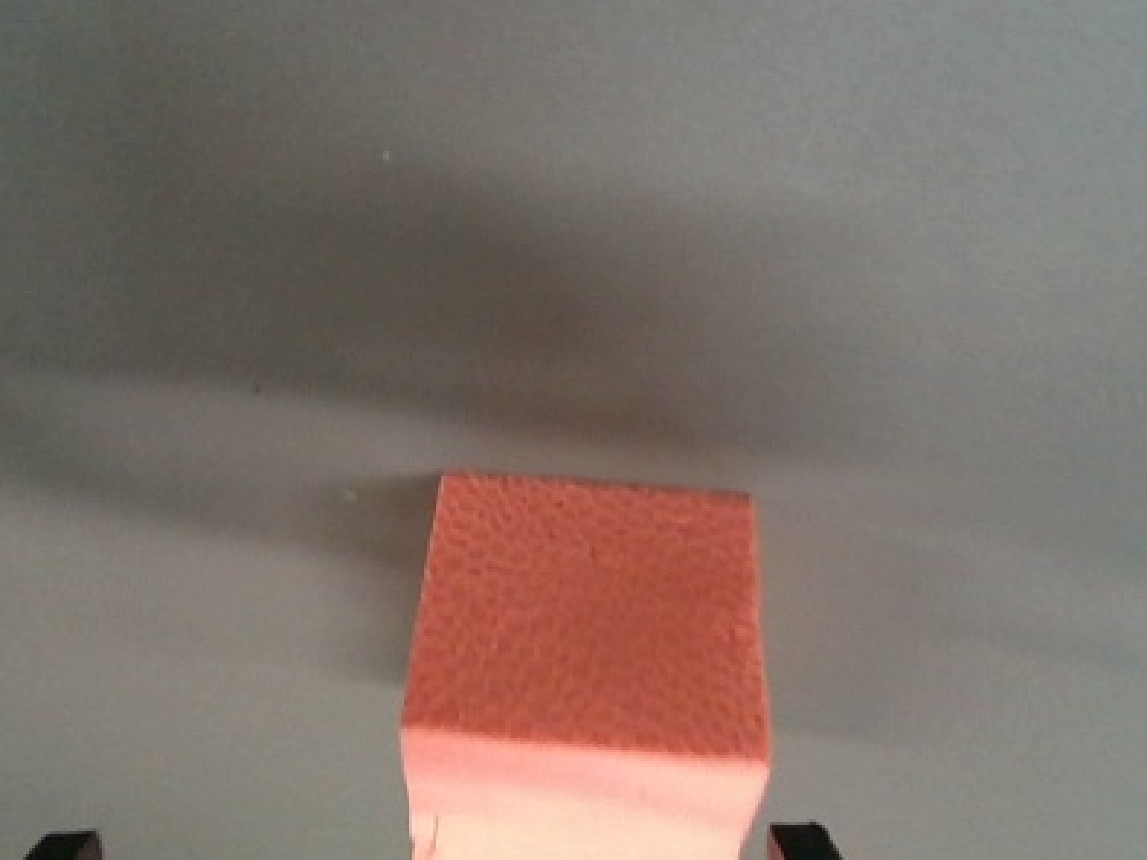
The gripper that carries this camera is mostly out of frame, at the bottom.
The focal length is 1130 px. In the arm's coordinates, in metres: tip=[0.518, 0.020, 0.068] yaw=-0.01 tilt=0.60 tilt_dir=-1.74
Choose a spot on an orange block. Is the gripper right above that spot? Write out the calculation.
Orange block: pixel (590, 698)
Where the gripper would land: (452, 753)
Error right in the picture ≈ 0.021 m
Error up in the picture ≈ 0.004 m
Picture right, in the arm's axes = (cos(yaw), sin(yaw)) = (cos(-0.01), sin(-0.01)) = (1.000, -0.010)
Picture up, in the arm's axes = (-sin(yaw), cos(yaw)) = (0.010, 1.000)
Move = error right × picture right + error up × picture up = 0.021 × (1.000, -0.010) + 0.004 × (0.010, 1.000) = (0.021, 0.004) m
New position = tip + move = (0.518, 0.020) + (0.021, 0.004) = (0.539, 0.024) m
Length of the move = √(0.021² + 0.004²) = 0.021 m
Lined up (within 0.02 m)? 0.021 ≥ 0.02, so no
